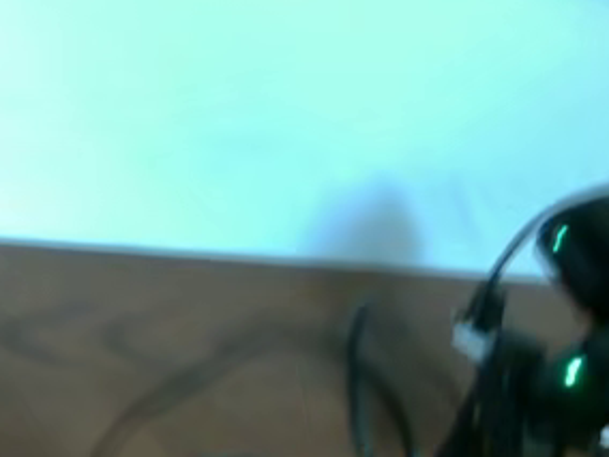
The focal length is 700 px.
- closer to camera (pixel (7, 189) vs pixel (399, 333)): Pixel (7, 189)
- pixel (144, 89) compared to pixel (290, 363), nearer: Pixel (144, 89)
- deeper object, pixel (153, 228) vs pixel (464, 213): Pixel (464, 213)
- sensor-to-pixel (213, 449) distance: 22.0 inches
